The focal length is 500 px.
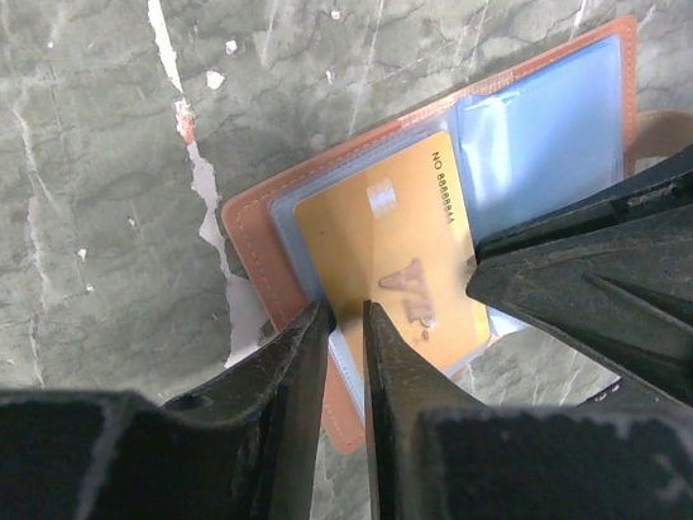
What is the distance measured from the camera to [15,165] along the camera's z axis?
0.107 metres

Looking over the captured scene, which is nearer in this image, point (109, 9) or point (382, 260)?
point (109, 9)

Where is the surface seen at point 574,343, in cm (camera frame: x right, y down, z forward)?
(7.3, 2.7, 15.4)

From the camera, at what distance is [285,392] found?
81 mm

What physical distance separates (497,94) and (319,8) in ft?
0.210

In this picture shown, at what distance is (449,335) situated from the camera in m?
0.175

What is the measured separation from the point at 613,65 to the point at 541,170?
4.8 centimetres

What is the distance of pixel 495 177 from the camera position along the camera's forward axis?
0.163 metres

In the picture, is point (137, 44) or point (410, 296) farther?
point (410, 296)

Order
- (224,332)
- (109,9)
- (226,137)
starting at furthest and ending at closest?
(224,332) → (226,137) → (109,9)

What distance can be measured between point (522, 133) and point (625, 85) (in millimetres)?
59

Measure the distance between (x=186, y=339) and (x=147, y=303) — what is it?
16 mm

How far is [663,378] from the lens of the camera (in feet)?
0.479

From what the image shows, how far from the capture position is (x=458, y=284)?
0.169m

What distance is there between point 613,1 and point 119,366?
200 millimetres

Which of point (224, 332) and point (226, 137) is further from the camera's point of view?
point (224, 332)

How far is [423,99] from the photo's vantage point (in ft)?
0.485

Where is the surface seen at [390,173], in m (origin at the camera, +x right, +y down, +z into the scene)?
(0.013, -0.025, 0.143)

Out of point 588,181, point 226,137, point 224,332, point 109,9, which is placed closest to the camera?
point 109,9

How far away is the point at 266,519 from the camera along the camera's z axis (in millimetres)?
66

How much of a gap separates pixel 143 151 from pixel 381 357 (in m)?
0.074

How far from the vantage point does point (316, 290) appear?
0.483 ft

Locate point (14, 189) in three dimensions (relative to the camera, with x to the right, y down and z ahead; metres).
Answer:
(-0.072, -0.015, 0.109)
